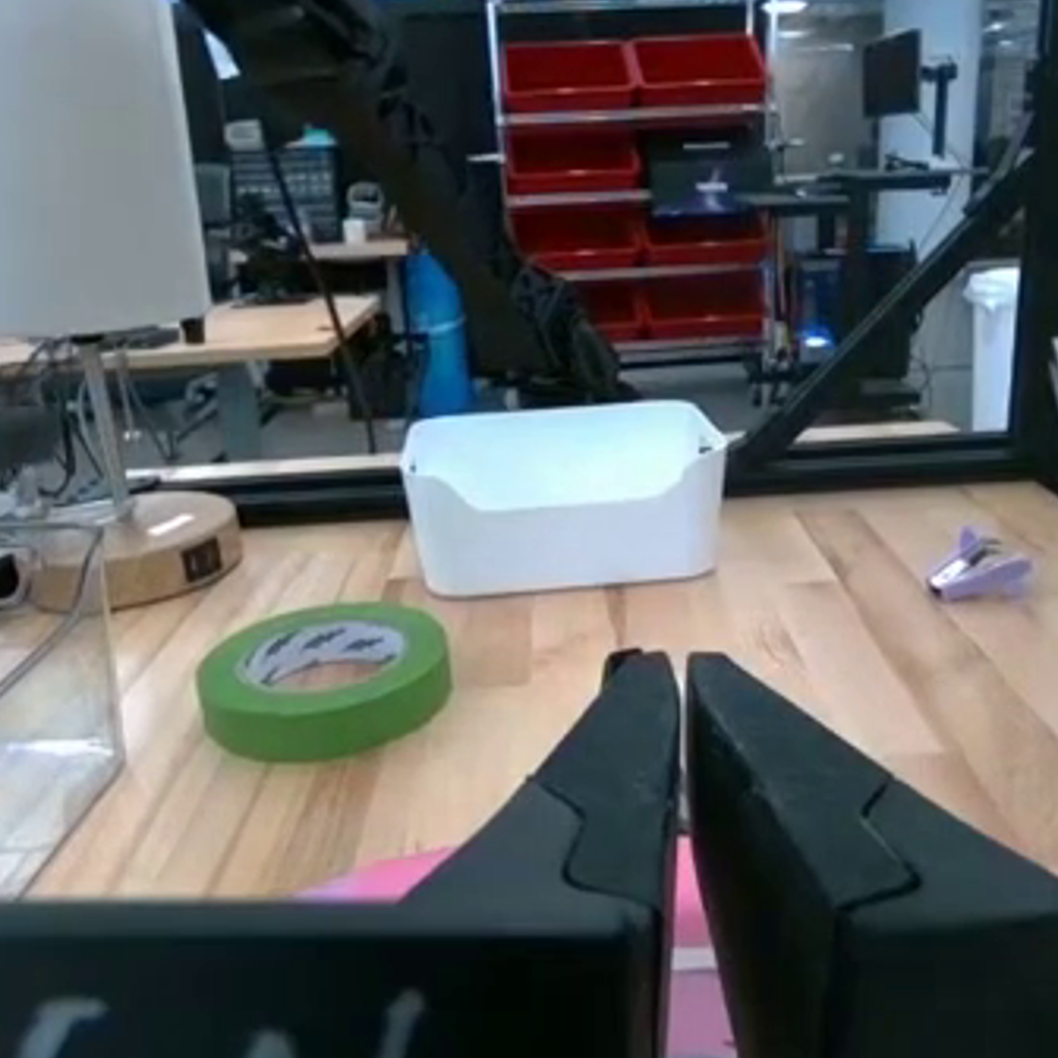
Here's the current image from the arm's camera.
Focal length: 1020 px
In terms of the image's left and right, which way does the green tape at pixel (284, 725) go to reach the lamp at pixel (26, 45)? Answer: left
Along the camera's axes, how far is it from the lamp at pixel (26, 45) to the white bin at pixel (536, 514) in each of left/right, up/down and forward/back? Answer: right: 262 millimeters, down: 243 millimeters, forward: 72 millimeters
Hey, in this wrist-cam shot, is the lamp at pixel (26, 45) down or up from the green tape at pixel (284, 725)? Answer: up
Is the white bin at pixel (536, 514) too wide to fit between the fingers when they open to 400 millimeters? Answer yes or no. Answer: no
